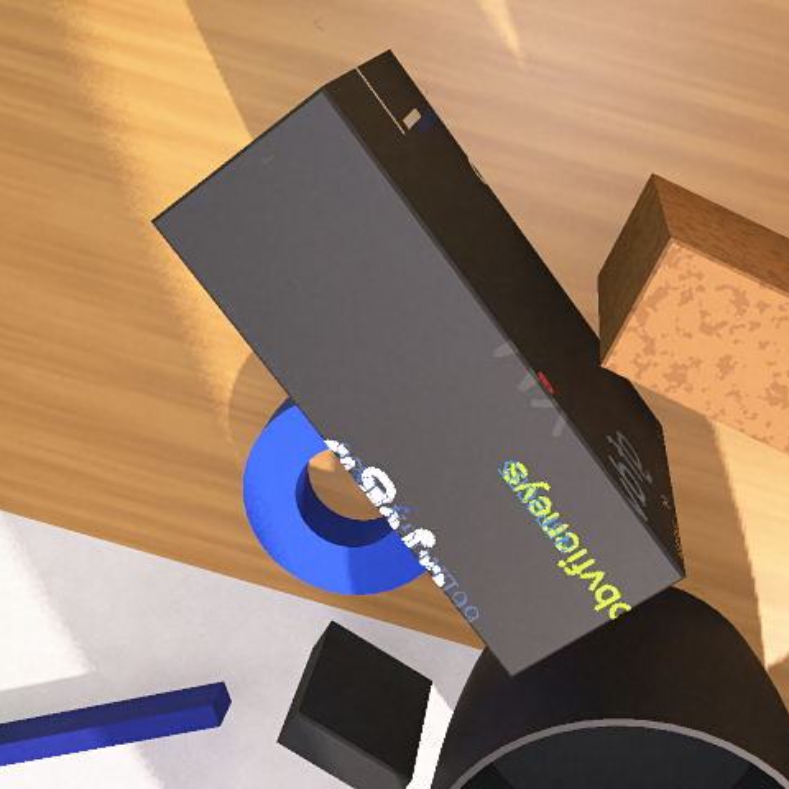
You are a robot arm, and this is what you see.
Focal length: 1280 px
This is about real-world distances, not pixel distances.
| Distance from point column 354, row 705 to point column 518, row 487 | 13 centimetres |
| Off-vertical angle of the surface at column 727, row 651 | 6° |
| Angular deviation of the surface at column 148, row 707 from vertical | 0° |
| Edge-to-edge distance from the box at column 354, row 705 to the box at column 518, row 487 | 7 centimetres |
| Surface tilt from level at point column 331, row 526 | 90° |
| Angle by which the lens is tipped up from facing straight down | 21° |
